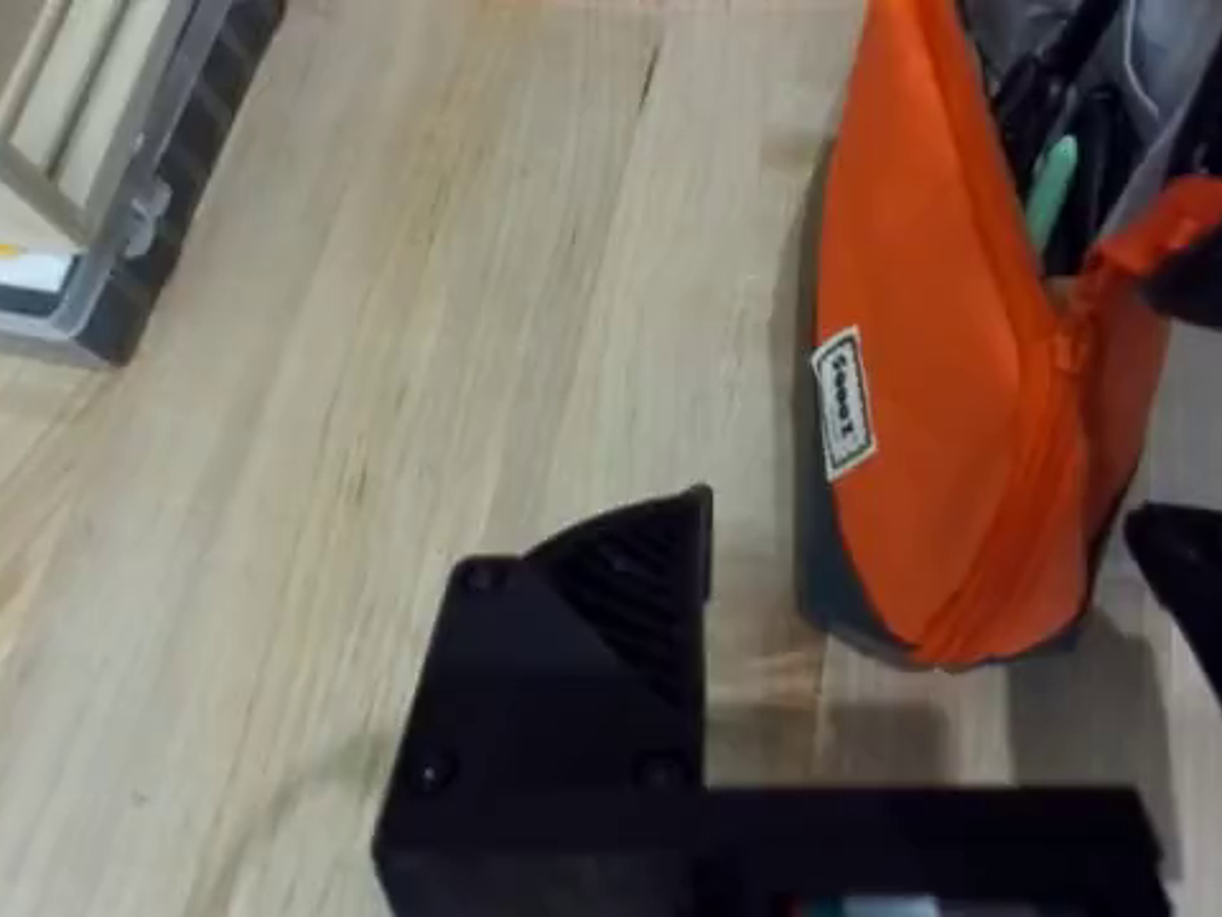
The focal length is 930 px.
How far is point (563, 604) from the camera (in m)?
0.156
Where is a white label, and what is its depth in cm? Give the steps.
Location: (836, 360)
Edge pixels: (835, 337), (852, 468)
Apparent size = sqrt((852 - 835)**2 + (468 - 337)**2) = 132 px
Physical size ~ 3.2 cm
Depth = focal length * physical size / apparent size = 930 * 3.2 / 132 = 22.5 cm
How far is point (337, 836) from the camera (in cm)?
25.2
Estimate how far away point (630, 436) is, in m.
0.291
